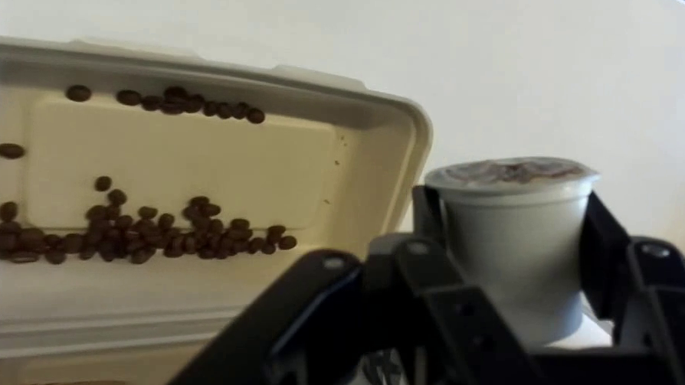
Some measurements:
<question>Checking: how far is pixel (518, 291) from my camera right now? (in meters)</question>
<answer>approximately 0.143 meters</answer>
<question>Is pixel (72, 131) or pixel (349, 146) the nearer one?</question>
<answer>pixel (72, 131)</answer>
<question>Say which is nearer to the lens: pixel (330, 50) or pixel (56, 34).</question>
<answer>pixel (56, 34)</answer>
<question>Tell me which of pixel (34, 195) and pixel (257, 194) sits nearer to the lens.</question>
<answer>pixel (34, 195)</answer>
